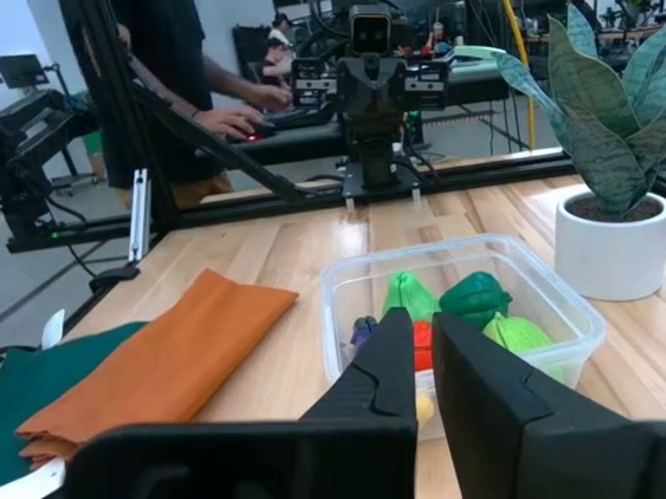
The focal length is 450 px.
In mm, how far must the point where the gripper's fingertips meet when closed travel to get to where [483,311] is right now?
255

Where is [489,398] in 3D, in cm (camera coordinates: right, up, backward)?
(2.3, -2.2, -6.5)

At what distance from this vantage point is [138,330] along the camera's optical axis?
451 mm

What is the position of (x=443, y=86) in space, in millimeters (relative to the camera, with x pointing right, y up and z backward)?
(131, 193, -525)

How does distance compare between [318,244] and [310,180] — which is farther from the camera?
[310,180]

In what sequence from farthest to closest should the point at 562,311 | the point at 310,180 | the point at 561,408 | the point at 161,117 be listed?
1. the point at 310,180
2. the point at 161,117
3. the point at 562,311
4. the point at 561,408

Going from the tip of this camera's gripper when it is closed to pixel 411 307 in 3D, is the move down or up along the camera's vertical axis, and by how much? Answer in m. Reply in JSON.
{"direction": "down", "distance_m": 0.024}

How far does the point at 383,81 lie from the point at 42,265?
3.12 meters

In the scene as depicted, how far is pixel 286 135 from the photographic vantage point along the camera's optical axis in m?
1.10

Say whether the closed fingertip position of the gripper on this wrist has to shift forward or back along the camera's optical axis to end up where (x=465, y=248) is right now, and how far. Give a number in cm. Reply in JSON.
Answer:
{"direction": "forward", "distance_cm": 26.6}

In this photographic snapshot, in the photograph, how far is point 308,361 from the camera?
0.38 m

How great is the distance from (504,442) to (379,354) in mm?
26

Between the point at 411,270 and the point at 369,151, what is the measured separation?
1.242ft

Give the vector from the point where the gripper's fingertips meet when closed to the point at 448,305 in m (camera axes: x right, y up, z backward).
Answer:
(0.075, -0.026, -0.253)

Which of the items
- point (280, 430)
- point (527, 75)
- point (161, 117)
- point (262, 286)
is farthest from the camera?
point (161, 117)

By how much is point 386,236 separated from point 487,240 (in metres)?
0.24

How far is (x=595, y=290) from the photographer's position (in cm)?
38.1

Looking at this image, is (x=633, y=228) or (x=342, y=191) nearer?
(x=633, y=228)

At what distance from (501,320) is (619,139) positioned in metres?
0.17

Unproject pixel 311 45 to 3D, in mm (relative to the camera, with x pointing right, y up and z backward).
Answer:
(-25, 258, -575)

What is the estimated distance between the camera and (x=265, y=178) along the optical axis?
0.74 m

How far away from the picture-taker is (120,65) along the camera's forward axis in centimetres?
66.9

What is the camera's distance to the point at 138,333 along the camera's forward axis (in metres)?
0.42

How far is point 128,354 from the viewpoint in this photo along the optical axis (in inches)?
15.71

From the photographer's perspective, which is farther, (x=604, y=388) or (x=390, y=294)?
(x=390, y=294)

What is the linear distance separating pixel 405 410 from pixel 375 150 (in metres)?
0.68

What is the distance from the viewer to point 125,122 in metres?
0.70
